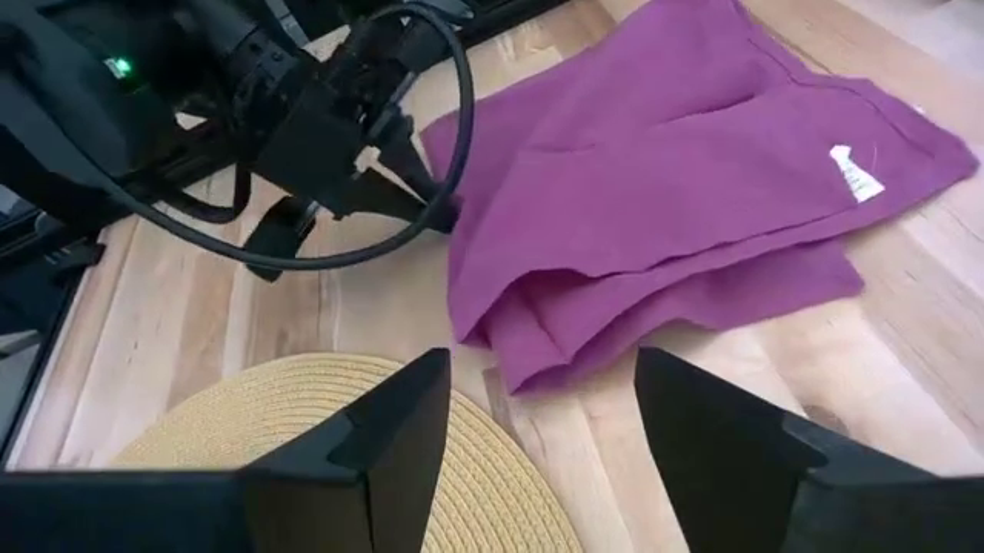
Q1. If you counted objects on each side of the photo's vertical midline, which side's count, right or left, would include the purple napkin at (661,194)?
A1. Right.

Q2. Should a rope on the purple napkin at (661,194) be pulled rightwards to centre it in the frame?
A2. No.

